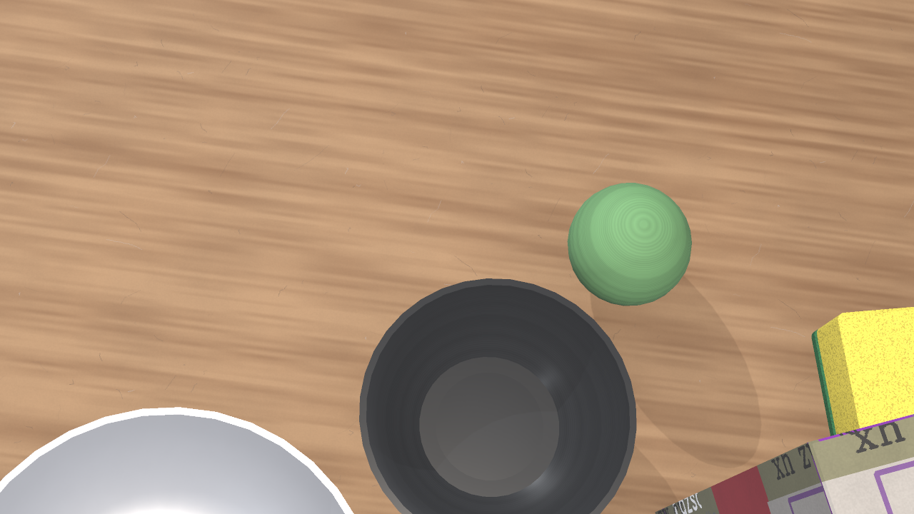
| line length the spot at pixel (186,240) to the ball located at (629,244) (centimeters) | 20.5 |
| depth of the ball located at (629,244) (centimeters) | 57.3 |
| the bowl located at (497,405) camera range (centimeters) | 59.7 |
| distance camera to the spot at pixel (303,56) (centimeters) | 64.3 |
